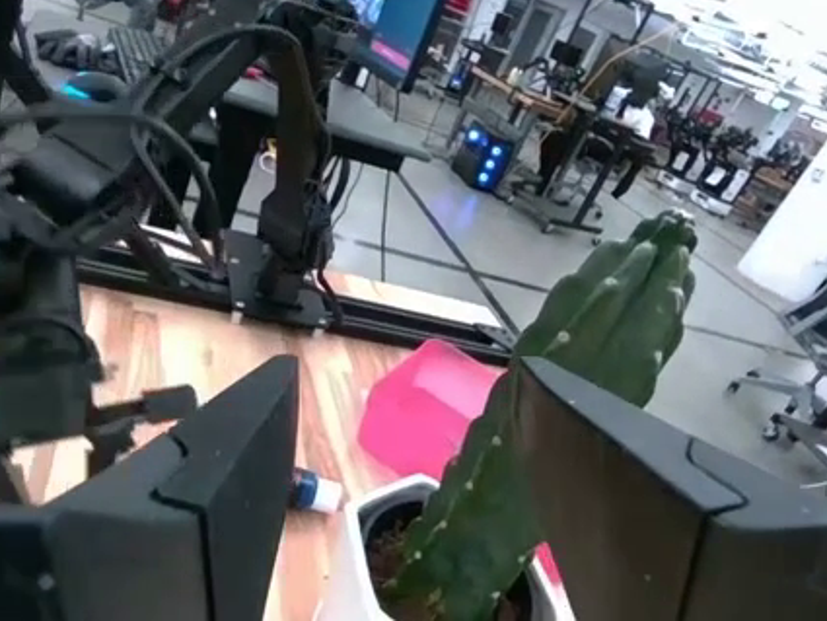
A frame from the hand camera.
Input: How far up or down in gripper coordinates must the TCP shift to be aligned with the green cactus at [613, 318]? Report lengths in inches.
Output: Move 2.6 in down.
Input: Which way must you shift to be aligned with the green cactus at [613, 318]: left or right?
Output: My answer: right.
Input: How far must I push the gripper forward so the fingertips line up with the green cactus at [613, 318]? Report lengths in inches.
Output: Close to 6.7 in.
